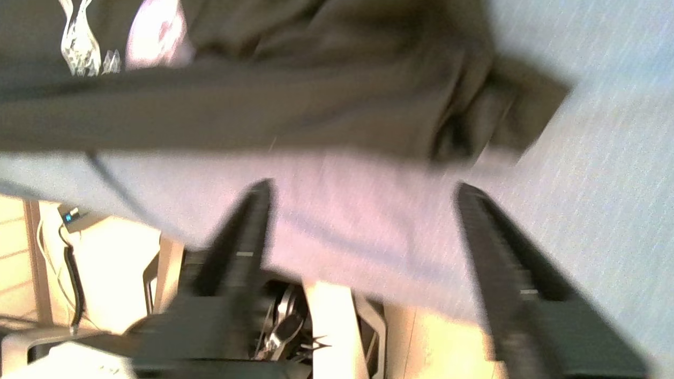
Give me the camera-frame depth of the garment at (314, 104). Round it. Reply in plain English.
From the viewpoint of this photo, the garment at (314, 104) is 0.21 metres away.
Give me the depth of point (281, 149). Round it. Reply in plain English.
From the viewpoint of this photo, point (281, 149) is 0.24 metres away.
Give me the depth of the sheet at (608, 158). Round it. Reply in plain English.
From the viewpoint of this photo, the sheet at (608, 158) is 0.18 metres away.
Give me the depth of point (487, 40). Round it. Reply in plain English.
From the viewpoint of this photo, point (487, 40) is 0.18 metres away.
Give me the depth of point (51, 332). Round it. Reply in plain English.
From the viewpoint of this photo, point (51, 332) is 0.47 metres away.
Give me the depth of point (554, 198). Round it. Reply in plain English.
From the viewpoint of this photo, point (554, 198) is 0.19 metres away.
